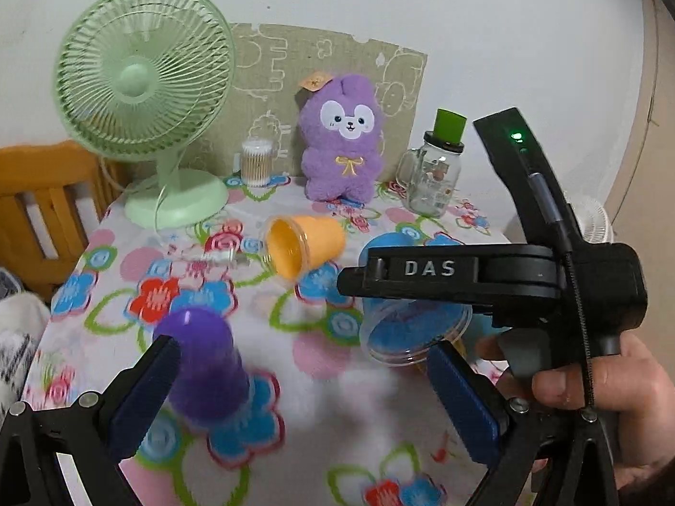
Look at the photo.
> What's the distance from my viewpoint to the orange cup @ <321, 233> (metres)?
~0.314 metres.
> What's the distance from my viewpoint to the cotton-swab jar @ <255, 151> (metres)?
~0.467 metres.
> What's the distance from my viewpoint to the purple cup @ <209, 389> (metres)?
~0.170 metres.
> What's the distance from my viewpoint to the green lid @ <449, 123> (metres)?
~0.395 metres.
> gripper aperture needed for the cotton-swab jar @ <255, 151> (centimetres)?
~5.4 centimetres.
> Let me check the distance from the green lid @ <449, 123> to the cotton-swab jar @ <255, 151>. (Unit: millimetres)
~323 millimetres.
